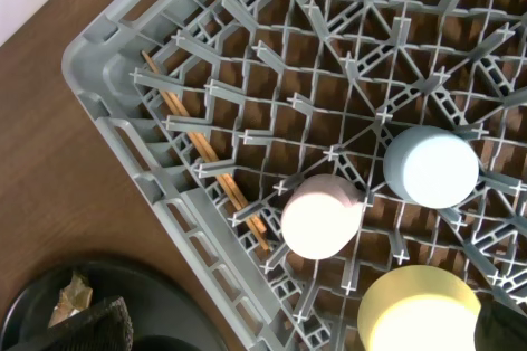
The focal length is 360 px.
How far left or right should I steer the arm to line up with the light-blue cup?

right 9.9 cm

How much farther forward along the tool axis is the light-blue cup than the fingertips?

approx. 18.7 cm

